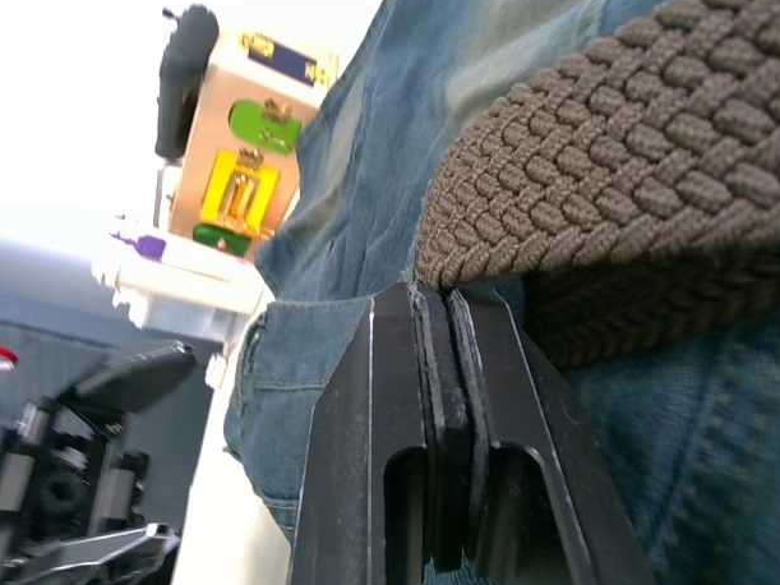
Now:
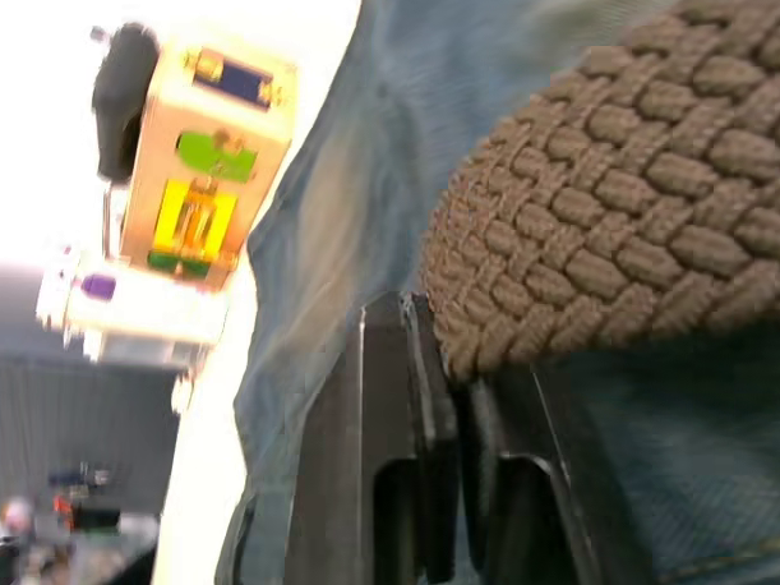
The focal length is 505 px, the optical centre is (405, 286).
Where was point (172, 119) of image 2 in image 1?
[228, 87]
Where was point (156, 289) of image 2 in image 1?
[201, 256]
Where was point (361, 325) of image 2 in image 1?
on the gripper
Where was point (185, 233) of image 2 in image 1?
[230, 205]
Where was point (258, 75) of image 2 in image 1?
[304, 58]
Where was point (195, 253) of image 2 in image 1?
[238, 226]
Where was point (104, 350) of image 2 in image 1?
[149, 315]
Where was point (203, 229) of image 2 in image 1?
[247, 202]
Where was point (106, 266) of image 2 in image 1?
[157, 232]
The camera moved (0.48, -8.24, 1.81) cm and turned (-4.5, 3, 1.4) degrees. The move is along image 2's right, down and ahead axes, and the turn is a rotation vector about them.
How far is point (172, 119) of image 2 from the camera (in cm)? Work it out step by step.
In image 1: (228, 87)
Lens distortion: small
Corrected for the turn = (228, 87) rotated by (4.5, -3, -1.4) degrees = (185, 40)
Disparity in y = 40 − 119 = -79 px
Pixels from centre = 40 − 286 = -246 px
Depth = (focal length × move down − pixels from centre × move ahead) ÷ disparity = (505 × (-8.24) − (-246) × 1.81) ÷ (-79) = (-4161.2 − (-445.26)) ÷ (-79) = -3715.94 ÷ (-79) = 47.0 cm
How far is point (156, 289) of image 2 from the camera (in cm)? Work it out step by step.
In image 1: (201, 256)
Lens distortion: small
Corrected for the turn = (201, 256) rotated by (4.5, -3, -1.4) degrees = (167, 220)
Disparity in y = 220 − 289 = -69 px
Pixels from centre = 220 − 286 = -66 px
Depth = (focal length × move down − pixels from centre × move ahead) ÷ disparity = (505 × (-8.24) − (-66) × 1.81) ÷ (-69) = (-4161.2 − (-119.46)) ÷ (-69) = -4041.74 ÷ (-69) = 58.6 cm
